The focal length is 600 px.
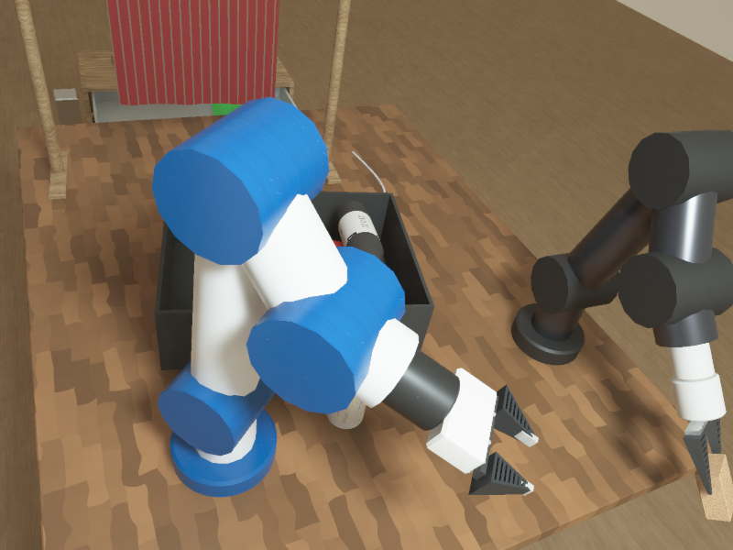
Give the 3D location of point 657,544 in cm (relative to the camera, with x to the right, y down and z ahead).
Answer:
(76.1, 70.4, 157.0)

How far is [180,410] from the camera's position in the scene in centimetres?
67.4

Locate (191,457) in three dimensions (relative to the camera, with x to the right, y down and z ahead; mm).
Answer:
(-219, 230, 753)

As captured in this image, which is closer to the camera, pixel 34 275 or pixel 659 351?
pixel 34 275

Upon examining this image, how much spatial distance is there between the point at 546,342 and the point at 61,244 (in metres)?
0.856

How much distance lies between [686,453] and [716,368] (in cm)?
139.3

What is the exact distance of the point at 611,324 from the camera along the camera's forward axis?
219.2cm

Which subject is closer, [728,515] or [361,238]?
[728,515]

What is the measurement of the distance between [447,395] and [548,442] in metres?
0.444

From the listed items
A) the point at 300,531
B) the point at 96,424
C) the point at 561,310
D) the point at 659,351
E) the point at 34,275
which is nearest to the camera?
the point at 300,531

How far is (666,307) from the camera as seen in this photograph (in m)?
0.711

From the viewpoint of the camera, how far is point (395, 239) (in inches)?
42.61

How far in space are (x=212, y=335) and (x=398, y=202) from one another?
78.5 centimetres

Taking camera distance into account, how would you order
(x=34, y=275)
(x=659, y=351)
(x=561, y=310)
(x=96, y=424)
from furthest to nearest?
1. (x=659, y=351)
2. (x=34, y=275)
3. (x=561, y=310)
4. (x=96, y=424)

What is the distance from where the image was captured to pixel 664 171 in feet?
2.360

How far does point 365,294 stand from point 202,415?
0.887ft

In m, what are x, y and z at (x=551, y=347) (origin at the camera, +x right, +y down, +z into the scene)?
(0.307, 0.121, 0.998)

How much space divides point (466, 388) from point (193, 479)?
0.379m

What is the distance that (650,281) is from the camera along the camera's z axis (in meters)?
0.730

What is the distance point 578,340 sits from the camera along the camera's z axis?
3.350 feet

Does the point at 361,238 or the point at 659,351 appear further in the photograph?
the point at 659,351

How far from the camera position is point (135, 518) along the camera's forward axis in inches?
28.41

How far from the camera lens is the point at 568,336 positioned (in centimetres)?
101.5
